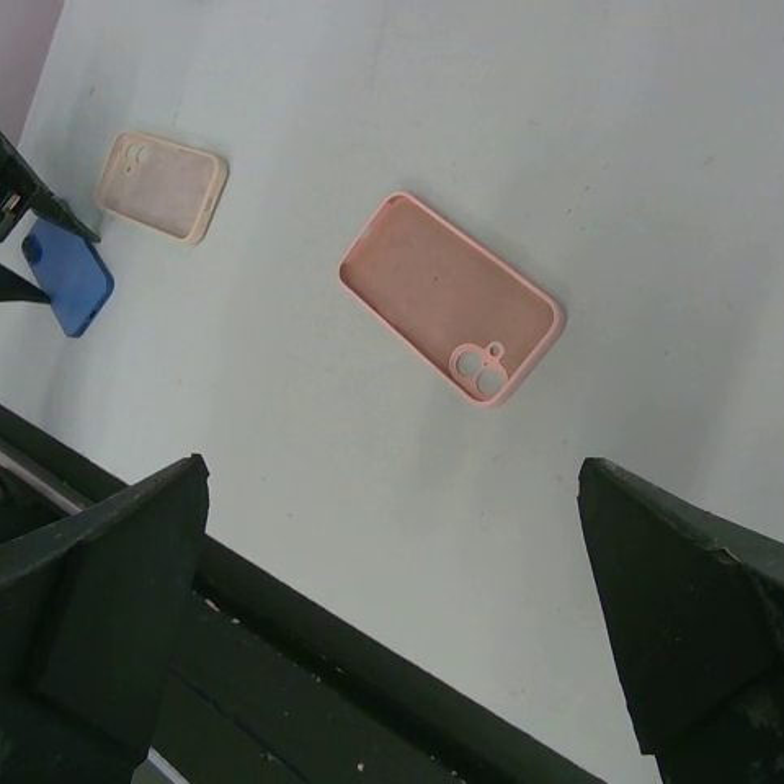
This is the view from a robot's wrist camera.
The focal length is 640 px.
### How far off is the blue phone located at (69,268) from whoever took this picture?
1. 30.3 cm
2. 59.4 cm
2

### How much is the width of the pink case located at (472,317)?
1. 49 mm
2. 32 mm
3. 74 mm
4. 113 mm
3

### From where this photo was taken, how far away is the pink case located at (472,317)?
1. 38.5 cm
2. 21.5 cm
1

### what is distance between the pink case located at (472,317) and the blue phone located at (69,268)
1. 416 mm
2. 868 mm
1

